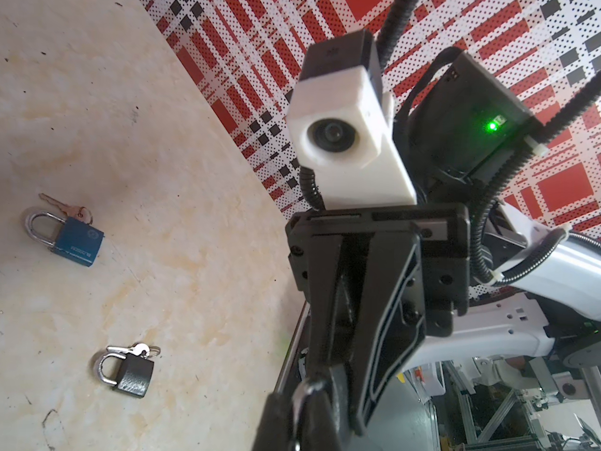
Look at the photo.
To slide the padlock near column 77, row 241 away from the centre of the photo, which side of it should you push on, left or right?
right
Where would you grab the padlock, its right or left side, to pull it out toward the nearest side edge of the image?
left
